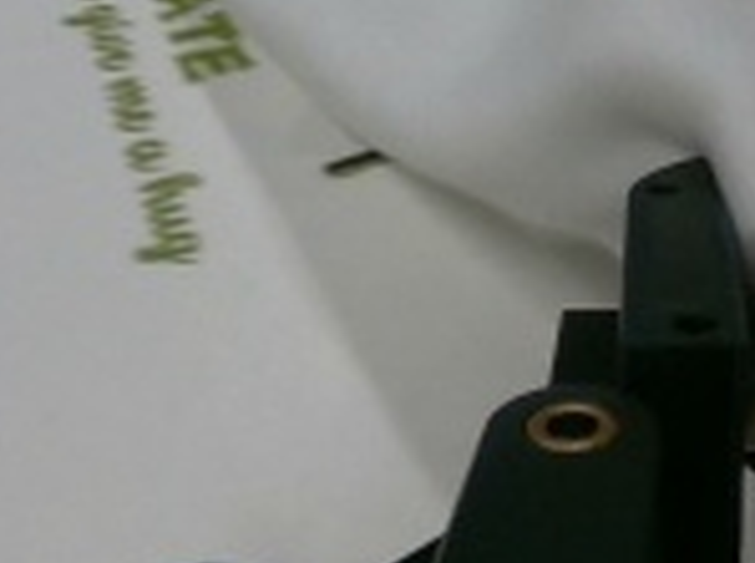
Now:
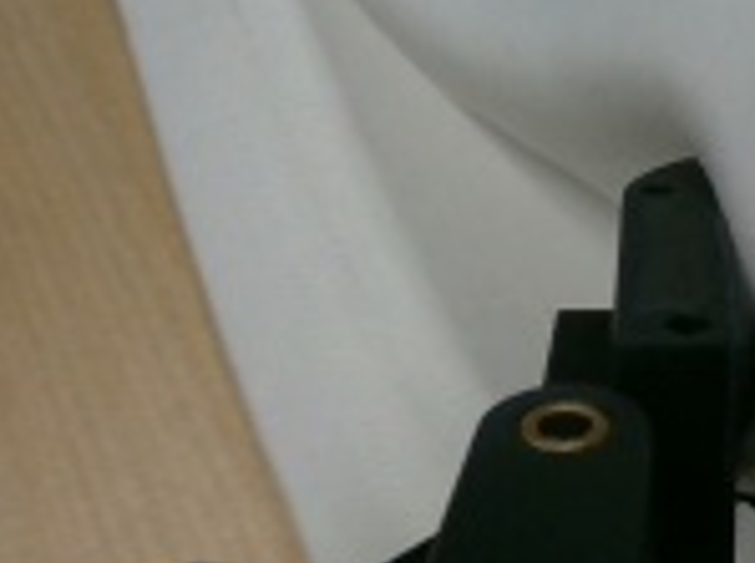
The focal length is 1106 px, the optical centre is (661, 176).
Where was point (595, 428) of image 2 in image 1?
on the gripper
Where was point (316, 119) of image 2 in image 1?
out of view
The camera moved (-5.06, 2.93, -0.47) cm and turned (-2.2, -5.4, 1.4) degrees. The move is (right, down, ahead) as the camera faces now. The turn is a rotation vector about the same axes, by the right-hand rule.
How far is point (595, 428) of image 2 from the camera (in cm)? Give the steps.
In image 1: it moves with the camera, so can't triangulate
Depth ≈ 6.8 cm
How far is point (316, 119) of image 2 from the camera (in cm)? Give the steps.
In image 1: out of view, so can't triangulate
Depth ≈ 17.4 cm
